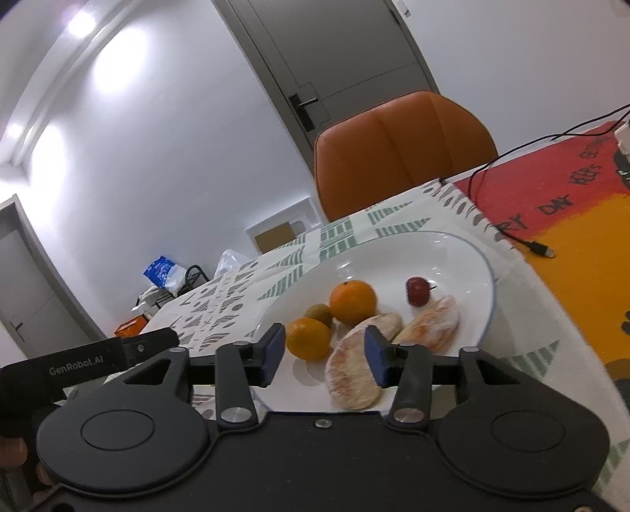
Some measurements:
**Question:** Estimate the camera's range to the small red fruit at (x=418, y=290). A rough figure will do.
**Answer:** 23 cm

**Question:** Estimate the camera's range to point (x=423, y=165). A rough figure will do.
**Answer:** 71 cm

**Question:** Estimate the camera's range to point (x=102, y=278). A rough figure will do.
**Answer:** 205 cm

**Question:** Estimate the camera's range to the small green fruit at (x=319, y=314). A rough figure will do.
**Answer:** 26 cm

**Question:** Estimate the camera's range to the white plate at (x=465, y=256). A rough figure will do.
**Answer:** 21 cm

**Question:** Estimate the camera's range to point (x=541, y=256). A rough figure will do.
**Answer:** 21 cm

